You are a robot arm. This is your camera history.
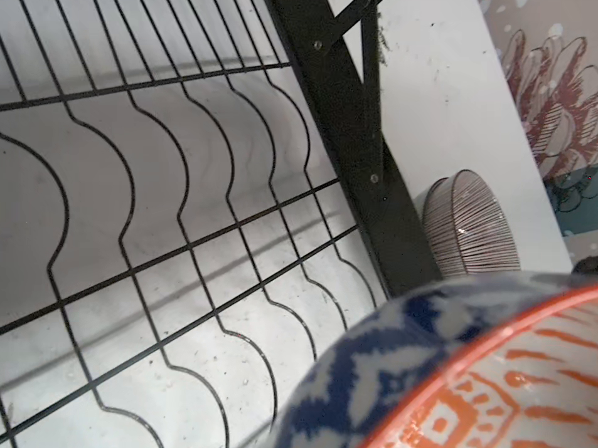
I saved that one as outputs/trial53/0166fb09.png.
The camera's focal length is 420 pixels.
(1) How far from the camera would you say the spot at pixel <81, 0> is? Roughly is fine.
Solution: 224 millimetres
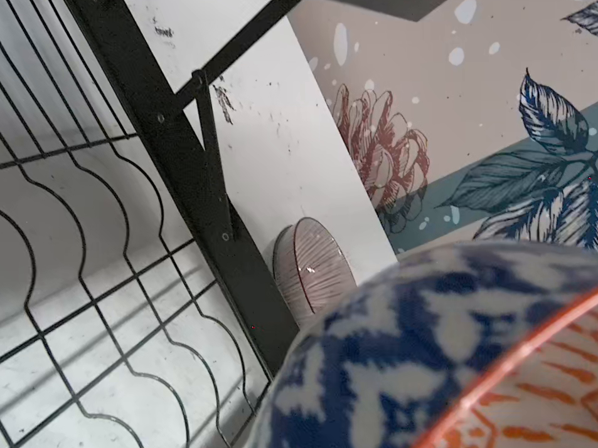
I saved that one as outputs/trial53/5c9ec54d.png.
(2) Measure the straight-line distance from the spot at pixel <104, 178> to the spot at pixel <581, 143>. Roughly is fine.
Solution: 642 millimetres
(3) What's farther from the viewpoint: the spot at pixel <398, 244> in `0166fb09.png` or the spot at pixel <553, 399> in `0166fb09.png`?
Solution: the spot at pixel <398, 244> in `0166fb09.png`
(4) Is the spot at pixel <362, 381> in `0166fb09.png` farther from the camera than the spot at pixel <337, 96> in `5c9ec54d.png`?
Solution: no
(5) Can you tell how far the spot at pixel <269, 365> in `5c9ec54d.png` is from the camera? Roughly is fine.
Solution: 340 millimetres
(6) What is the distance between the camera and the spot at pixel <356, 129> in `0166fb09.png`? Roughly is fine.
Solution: 300 millimetres
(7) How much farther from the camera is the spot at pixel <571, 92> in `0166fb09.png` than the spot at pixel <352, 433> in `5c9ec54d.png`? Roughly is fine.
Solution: 598 millimetres
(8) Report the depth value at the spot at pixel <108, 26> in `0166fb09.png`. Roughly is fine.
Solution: 232 millimetres
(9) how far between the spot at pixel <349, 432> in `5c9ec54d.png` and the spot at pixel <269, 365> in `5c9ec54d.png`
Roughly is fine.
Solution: 290 millimetres
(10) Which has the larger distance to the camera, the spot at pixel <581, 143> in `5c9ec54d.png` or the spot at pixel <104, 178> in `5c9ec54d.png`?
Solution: the spot at pixel <581, 143> in `5c9ec54d.png`
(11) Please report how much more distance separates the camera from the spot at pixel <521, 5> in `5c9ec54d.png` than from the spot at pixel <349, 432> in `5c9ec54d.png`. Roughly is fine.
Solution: 577 millimetres
